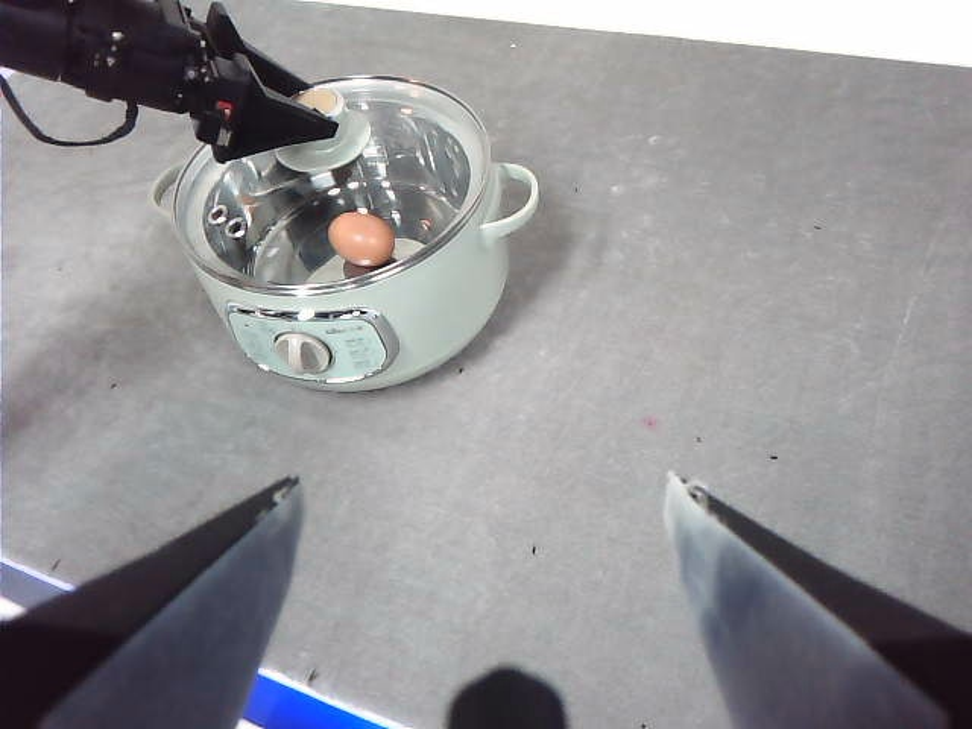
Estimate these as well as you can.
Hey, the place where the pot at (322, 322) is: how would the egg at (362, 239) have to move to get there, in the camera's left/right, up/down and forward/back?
Left by 0.014 m, down by 0.067 m and back by 0.061 m
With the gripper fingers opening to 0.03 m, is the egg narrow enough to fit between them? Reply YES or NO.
NO
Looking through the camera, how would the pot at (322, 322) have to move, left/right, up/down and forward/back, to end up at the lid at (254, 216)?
Left by 0.076 m, up by 0.089 m and forward by 0.086 m
